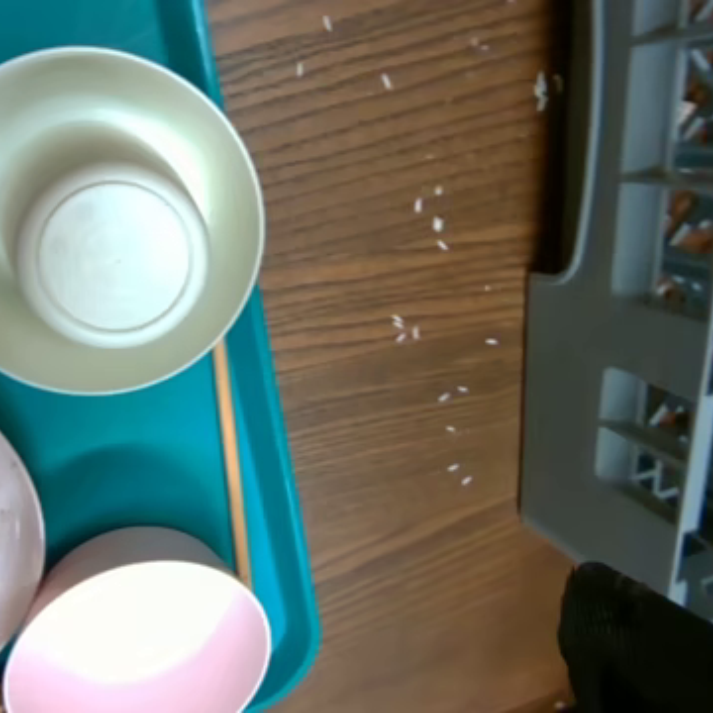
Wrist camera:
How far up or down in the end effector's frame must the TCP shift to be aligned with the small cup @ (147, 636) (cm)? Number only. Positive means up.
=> -20.9
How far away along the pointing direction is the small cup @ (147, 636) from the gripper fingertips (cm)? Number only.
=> 16.8
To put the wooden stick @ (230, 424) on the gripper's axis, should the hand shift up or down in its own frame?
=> down
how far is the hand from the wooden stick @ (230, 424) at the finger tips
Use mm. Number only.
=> 214
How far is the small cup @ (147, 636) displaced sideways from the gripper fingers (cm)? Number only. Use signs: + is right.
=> -6.1
